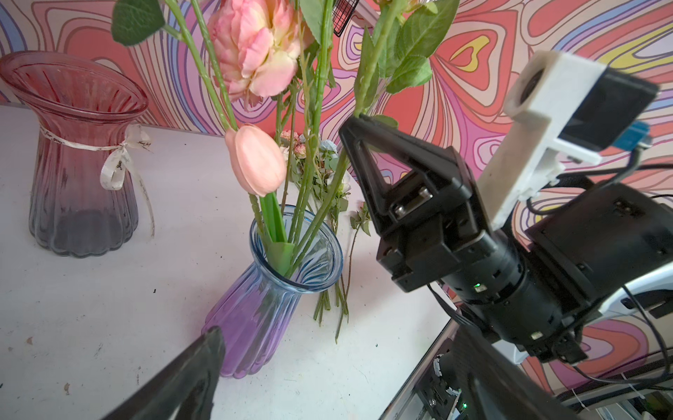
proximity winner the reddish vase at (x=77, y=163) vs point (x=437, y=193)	point (x=437, y=193)
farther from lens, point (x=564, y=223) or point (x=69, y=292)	point (x=69, y=292)
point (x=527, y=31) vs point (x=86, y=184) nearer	point (x=86, y=184)
